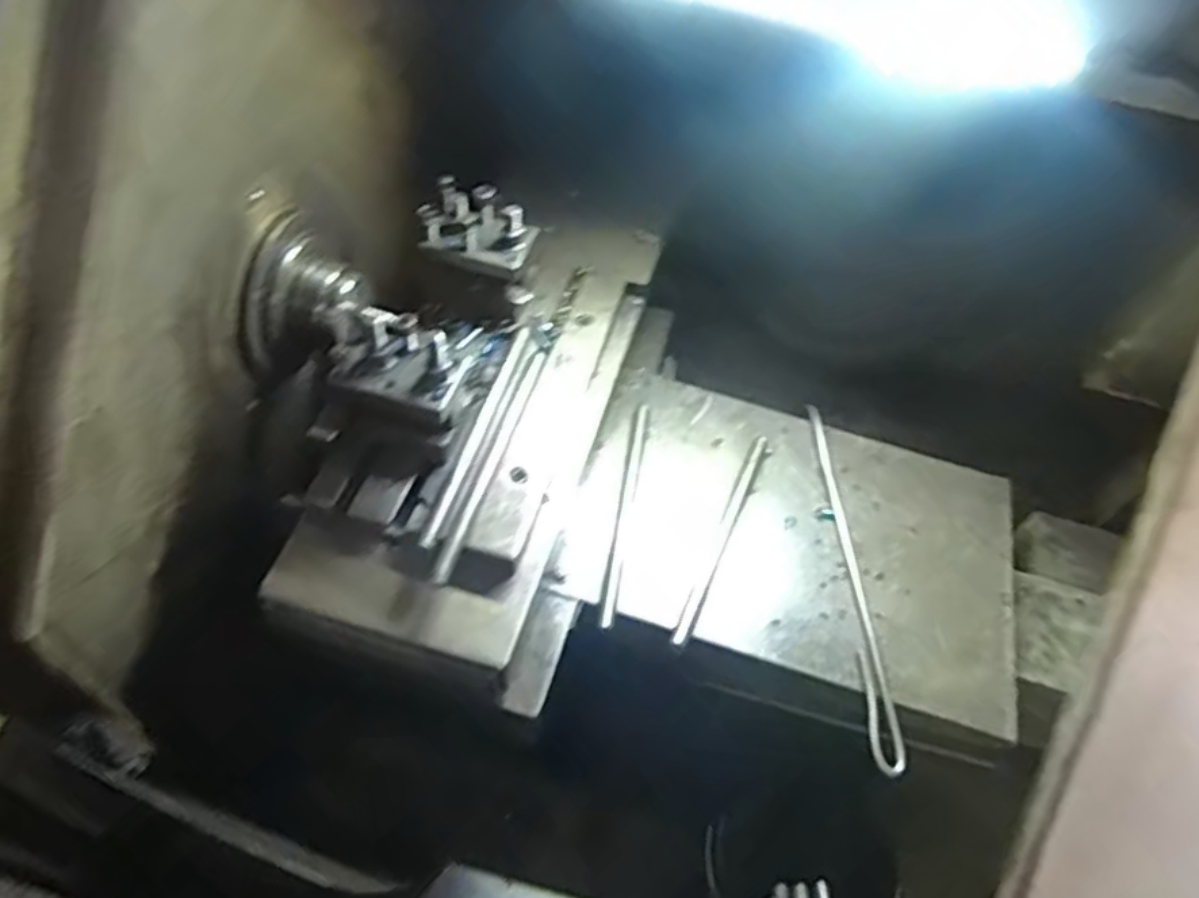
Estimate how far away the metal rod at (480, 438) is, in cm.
71.8
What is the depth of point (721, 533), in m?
0.778
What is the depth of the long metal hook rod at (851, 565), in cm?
78.7
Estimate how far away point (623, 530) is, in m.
0.783
